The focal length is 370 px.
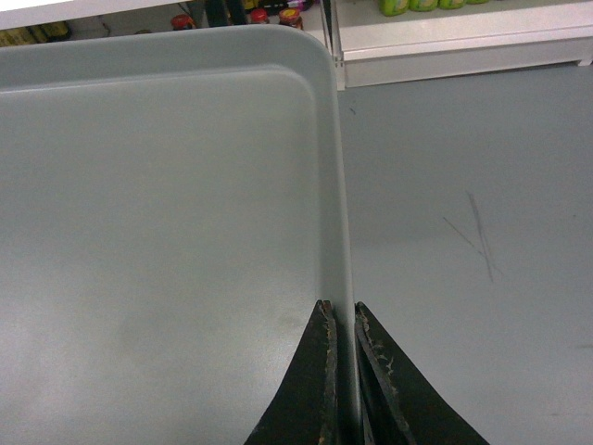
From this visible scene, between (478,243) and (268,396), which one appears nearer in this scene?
(268,396)

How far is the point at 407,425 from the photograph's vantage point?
61mm

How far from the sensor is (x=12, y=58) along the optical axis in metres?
0.150

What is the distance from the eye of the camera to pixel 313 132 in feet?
0.469

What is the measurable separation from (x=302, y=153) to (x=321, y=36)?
1213mm

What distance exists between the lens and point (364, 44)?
1.252m

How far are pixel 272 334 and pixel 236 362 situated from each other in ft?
0.040

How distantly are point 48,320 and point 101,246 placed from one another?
2.7 centimetres

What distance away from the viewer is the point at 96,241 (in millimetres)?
124

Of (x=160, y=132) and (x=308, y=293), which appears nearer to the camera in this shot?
(x=308, y=293)

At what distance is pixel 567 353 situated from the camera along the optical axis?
0.843 m

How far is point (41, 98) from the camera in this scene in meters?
0.157

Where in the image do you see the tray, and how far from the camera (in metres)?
[166,231], 0.125 metres

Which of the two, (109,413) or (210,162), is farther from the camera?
(210,162)

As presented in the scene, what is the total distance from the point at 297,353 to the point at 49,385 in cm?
7.3

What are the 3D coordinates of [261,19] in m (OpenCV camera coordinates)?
(-0.137, -0.684, 1.203)

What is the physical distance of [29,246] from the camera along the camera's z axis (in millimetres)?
122

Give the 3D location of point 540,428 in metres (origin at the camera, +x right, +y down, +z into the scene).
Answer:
(0.504, 0.426, 0.779)
